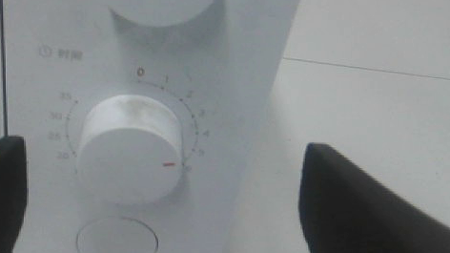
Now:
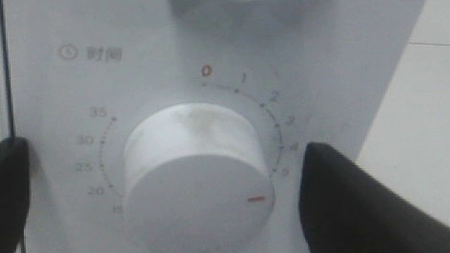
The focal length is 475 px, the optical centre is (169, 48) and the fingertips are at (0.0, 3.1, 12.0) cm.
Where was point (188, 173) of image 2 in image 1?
[120, 141]
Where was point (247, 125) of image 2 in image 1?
[169, 113]
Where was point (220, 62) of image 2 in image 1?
[150, 66]
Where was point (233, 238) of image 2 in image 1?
[154, 194]
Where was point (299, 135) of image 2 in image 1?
[209, 124]
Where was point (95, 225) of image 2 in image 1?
[62, 182]
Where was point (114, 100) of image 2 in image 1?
[77, 88]
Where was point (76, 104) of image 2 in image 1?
[50, 89]
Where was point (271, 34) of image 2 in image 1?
[184, 50]
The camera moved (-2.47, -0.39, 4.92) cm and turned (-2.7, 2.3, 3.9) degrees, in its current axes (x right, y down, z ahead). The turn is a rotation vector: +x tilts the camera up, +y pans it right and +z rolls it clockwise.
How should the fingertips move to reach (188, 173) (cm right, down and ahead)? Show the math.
Match in image 1: (120, 141)
Lens distortion: small
Corrected for the turn = (120, 141) rotated by (2.7, -2.3, -3.9) degrees = (107, 122)
Shift in x = 107 - 188 = -81 px
Pixels from centre = 107 - 169 = -62 px
Depth = (focal length · move right - pixels from centre · move ahead) / shift = (475 · (-2.47) - (-62) · 4.92) / (-81) = (-1173.25 - (-305.04)) / (-81) = -868.21 / (-81) = 10.7 cm
Right of the camera = (x - centre x) · depth / focal length = (188 - 169) · 10.7 / 475 = 0.4 cm
Down from the camera = (y - centre y) · depth / focal length = (173 - 48) · 10.7 / 475 = 2.8 cm
From the fingertips = (right, down, depth) - fingertips = (0.4, 2.8, 10.7) - (0.0, 3.1, 12.0) = (0.4, -0.3, -1.3) cm
Would closing now pinch that exact spot? yes
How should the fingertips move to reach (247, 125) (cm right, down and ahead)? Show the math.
Match in image 1: (169, 113)
Lens distortion: small
Corrected for the turn = (169, 113) rotated by (2.7, -2.3, -3.9) degrees = (154, 91)
Shift in x = 154 - 247 = -93 px
Pixels from centre = 154 - 169 = -15 px
Depth = (focal length · move right - pixels from centre · move ahead) / shift = (475 · (-2.47) - (-15) · 4.92) / (-93) = (-1173.25 - (-73.8)) / (-93) = -1099.45 / (-93) = 11.8 cm
Right of the camera = (x - centre x) · depth / focal length = (247 - 169) · 11.8 / 475 = 1.9 cm
Down from the camera = (y - centre y) · depth / focal length = (125 - 48) · 11.8 / 475 = 1.9 cm
From the fingertips = (right, down, depth) - fingertips = (1.9, 1.9, 11.8) - (0.0, 3.1, 12.0) = (1.9, -1.2, -0.2) cm
Would closing now pinch that exact spot? maybe
